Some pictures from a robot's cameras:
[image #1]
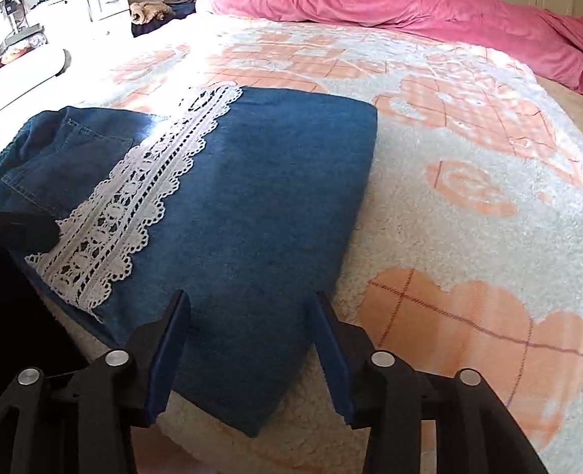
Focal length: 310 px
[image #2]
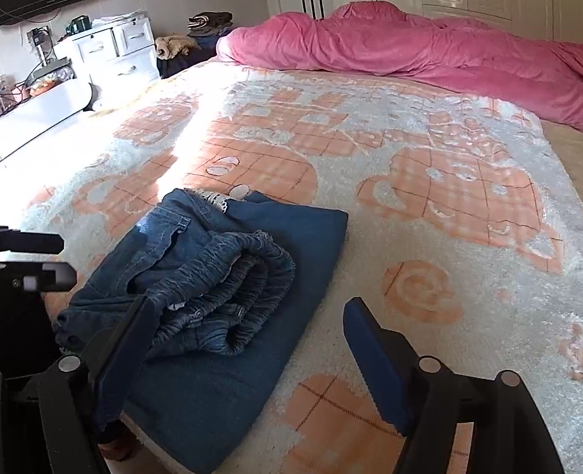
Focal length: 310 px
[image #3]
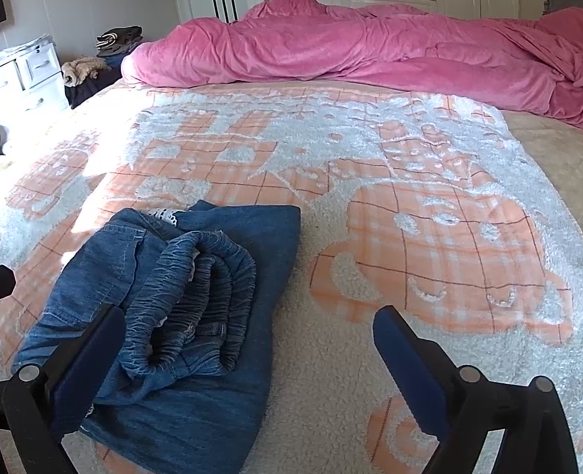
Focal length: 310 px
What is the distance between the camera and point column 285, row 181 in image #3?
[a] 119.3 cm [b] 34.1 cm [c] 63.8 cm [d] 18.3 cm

b

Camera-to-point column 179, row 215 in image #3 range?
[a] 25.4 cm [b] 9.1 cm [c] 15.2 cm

a

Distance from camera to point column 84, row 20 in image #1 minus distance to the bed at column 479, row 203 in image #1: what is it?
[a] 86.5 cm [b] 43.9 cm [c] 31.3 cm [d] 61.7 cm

a

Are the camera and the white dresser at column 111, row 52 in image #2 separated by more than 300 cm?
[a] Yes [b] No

b

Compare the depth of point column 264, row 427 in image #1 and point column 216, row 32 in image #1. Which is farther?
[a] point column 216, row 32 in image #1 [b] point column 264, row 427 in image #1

a

